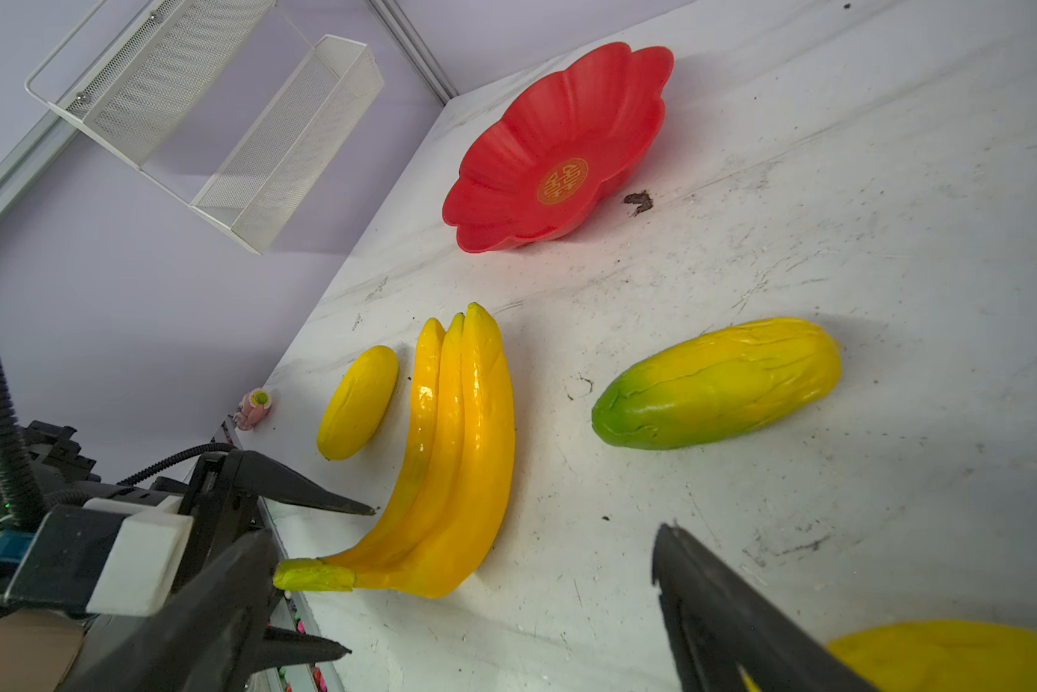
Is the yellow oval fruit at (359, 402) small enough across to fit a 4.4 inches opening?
Yes.

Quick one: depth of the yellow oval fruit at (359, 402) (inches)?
About 15.9 inches.

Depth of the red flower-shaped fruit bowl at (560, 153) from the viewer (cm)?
About 46.9 centimeters.

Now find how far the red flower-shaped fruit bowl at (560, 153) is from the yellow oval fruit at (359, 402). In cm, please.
About 34.1 centimeters.

